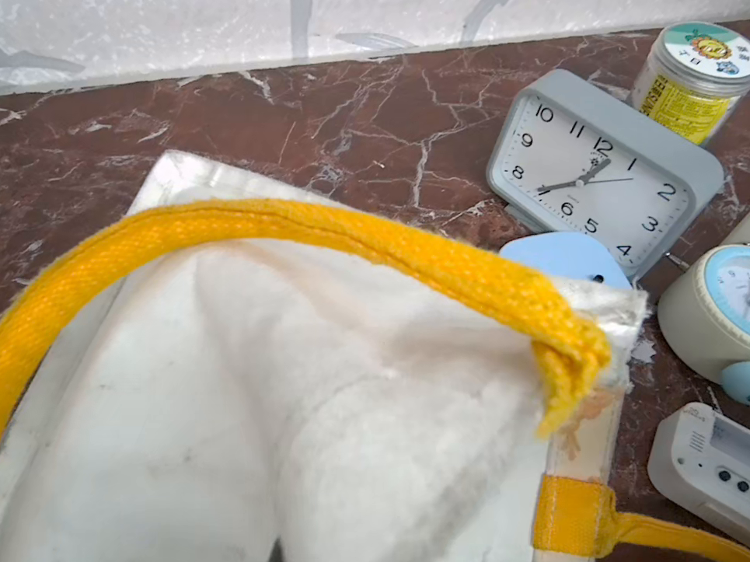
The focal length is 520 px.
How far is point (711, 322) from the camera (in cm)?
34.6
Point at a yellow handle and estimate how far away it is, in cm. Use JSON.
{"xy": [580, 525], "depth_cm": 28.1}
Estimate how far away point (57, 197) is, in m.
0.47
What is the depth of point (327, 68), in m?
0.57
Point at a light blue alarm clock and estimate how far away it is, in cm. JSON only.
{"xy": [741, 314], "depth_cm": 35.3}
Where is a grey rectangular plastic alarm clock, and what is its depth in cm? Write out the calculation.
Pixel: (591, 172)
Opposite edges: (505, 123), (686, 227)
Span in the image = √((686 - 505)² + (227 - 123)²) = 209 px
Physical span ≈ 14.7 cm
Distance from the camera = focal length · physical span / span in the image = 520 · 14.7 / 209 = 36.6 cm
